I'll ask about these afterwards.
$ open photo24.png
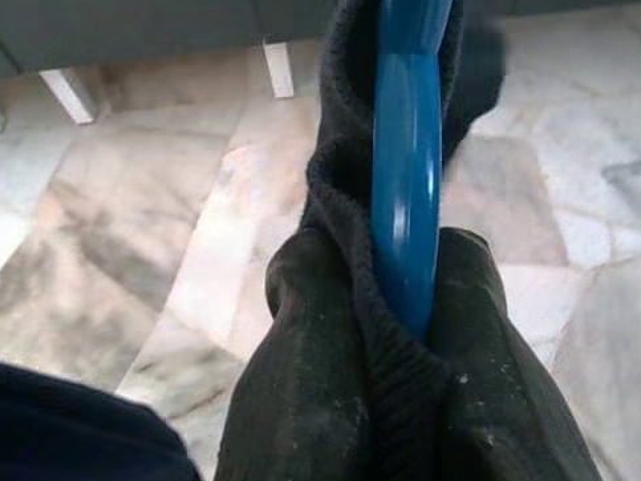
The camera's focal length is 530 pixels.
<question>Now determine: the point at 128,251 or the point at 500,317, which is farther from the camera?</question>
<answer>the point at 128,251</answer>
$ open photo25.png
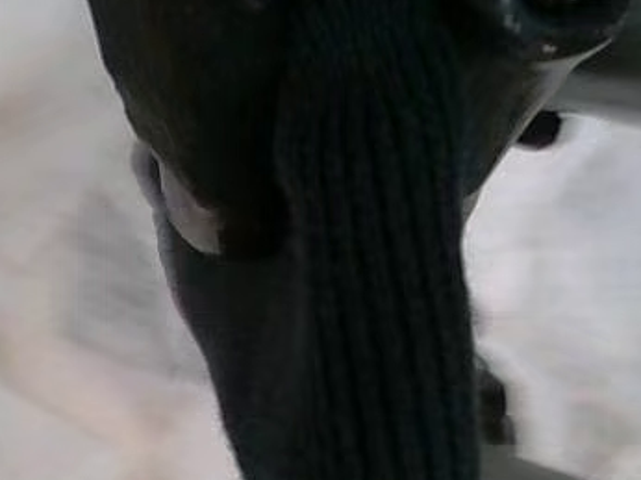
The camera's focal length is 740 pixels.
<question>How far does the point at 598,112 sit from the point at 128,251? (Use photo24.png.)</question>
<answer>about 85.3 centimeters</answer>
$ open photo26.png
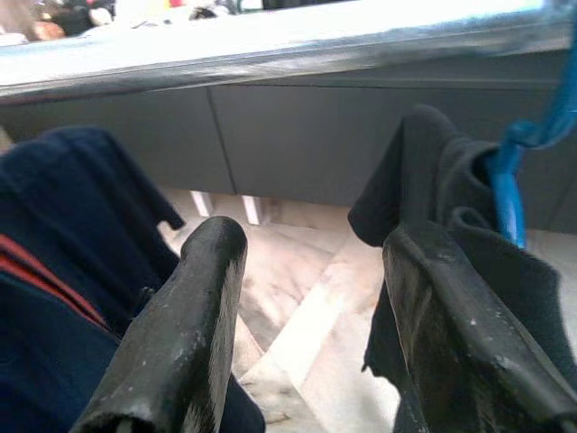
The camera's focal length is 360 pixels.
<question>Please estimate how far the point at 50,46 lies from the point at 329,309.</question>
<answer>about 91.8 centimeters</answer>
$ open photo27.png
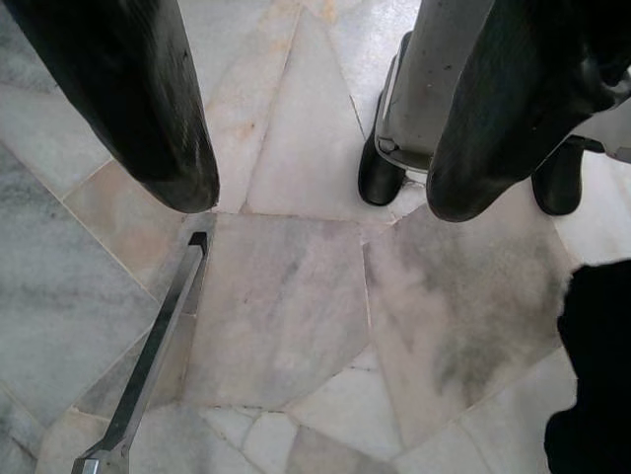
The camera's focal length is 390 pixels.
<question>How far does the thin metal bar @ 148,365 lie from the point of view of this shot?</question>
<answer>about 43.8 centimeters</answer>
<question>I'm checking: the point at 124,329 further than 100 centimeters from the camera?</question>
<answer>no</answer>
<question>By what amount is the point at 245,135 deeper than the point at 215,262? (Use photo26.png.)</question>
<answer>about 79.7 centimeters</answer>
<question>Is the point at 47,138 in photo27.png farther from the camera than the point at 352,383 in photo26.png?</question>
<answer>no</answer>
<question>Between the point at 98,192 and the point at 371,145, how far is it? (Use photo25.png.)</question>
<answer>about 79.0 centimeters</answer>
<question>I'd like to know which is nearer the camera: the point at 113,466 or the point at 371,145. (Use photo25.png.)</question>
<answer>the point at 371,145</answer>
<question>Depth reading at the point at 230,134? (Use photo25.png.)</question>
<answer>about 6.3 centimeters</answer>
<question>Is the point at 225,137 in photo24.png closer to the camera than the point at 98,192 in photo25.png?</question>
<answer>no</answer>
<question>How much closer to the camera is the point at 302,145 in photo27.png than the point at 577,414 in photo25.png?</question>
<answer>29.3 centimeters</answer>
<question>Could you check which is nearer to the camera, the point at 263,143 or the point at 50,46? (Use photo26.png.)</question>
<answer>the point at 50,46</answer>
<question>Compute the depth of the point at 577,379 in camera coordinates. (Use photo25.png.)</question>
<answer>about 91.6 centimeters</answer>
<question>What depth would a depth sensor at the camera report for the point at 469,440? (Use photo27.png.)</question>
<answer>about 62.2 centimeters</answer>
